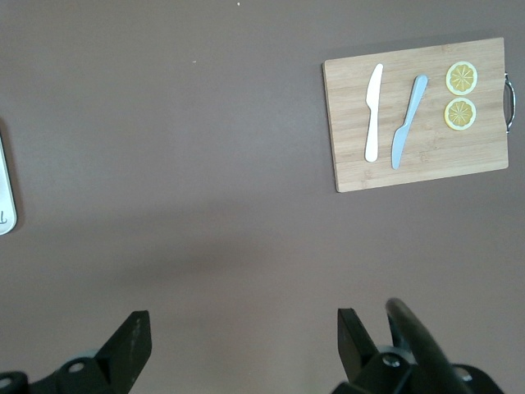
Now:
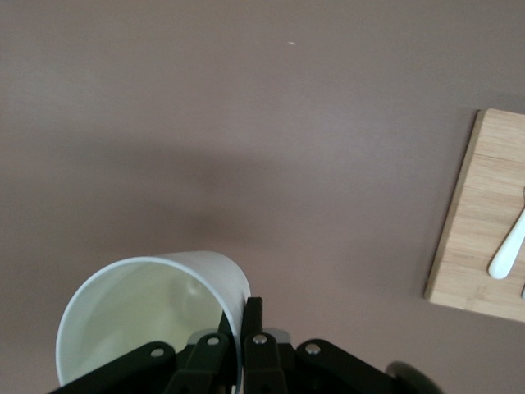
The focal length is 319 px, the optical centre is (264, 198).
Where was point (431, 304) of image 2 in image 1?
[341, 194]
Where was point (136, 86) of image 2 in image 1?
[107, 121]
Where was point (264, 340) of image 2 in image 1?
on the gripper
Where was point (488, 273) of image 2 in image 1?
[366, 160]
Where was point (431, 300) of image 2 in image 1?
[341, 191]
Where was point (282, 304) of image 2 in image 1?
[249, 228]
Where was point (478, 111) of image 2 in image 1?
[322, 64]
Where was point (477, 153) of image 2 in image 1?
[330, 89]
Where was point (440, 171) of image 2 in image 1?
[314, 108]
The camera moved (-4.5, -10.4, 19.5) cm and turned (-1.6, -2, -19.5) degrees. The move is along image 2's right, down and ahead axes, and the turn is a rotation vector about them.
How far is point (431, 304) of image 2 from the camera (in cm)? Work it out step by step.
Same point in image 1: (341, 194)
Lens distortion: small
With the camera's turn undone = (341, 194) rotated by (1.6, 2, 19.5) degrees = (351, 213)
Parallax in y = 213 − 304 = -91 px
Pixels from centre = 213 − 198 = 15 px
Depth = (focal length × move down − pixels from centre × move ahead) ÷ parallax = (319 × (-10.4) − 15 × 19.5) ÷ (-91) = (-3317.6 − 292.5) ÷ (-91) = -3610.1 ÷ (-91) = 39.7 cm
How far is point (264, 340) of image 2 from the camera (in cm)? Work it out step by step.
Same point in image 1: it moves with the camera, so can't triangulate
Depth ≈ 11.6 cm
